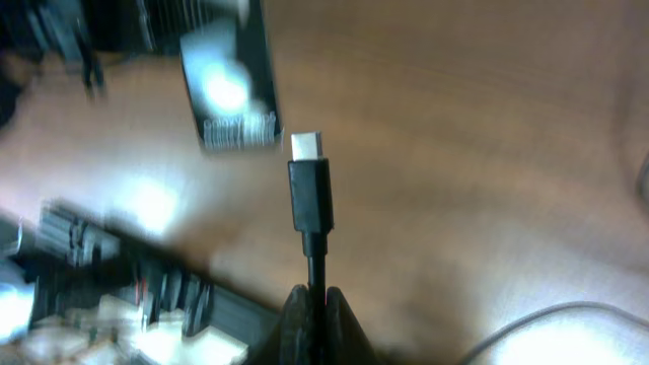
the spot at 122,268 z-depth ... 44.8 cm
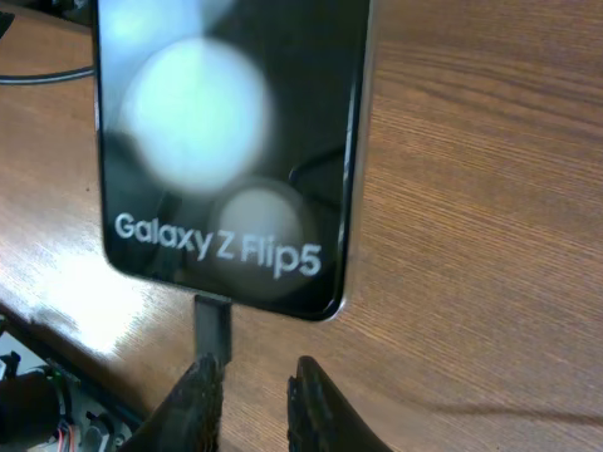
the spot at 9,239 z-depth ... 42.8 cm
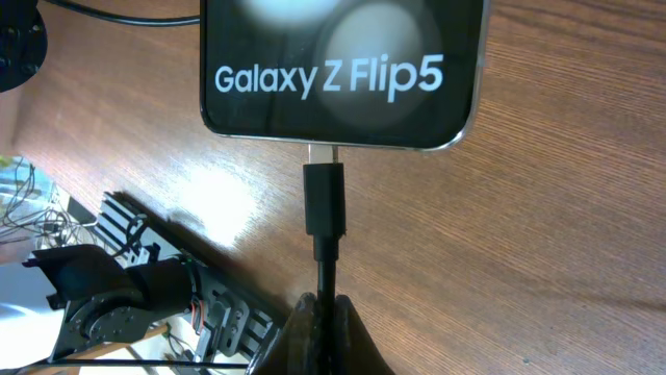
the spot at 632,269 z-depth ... 22.9 cm
